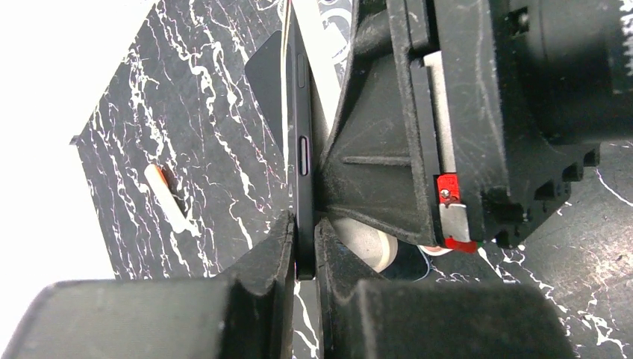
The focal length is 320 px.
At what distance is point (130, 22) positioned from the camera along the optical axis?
1.795 ft

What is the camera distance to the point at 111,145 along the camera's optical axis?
1.957 ft

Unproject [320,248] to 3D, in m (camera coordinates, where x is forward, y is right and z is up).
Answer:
(0.103, 0.003, -0.021)

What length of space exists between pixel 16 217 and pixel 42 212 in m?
0.039

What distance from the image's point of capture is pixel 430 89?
0.076m

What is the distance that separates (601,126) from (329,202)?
0.093 m

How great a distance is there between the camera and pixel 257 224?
1.269ft

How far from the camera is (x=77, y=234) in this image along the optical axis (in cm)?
62.4

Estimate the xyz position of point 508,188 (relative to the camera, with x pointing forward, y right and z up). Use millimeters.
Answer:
(62, 39, -1)

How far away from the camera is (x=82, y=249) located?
613 millimetres

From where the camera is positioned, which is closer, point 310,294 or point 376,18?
point 376,18

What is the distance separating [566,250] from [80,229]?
0.756m

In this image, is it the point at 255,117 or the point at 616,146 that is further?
the point at 255,117

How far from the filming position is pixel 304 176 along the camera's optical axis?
133mm

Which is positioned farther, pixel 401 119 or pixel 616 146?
pixel 616 146

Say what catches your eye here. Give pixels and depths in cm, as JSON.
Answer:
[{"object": "phone case", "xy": [303, 194], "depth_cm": 13.1}]

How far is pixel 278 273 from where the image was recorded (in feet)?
0.266

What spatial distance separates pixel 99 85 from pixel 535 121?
0.737m
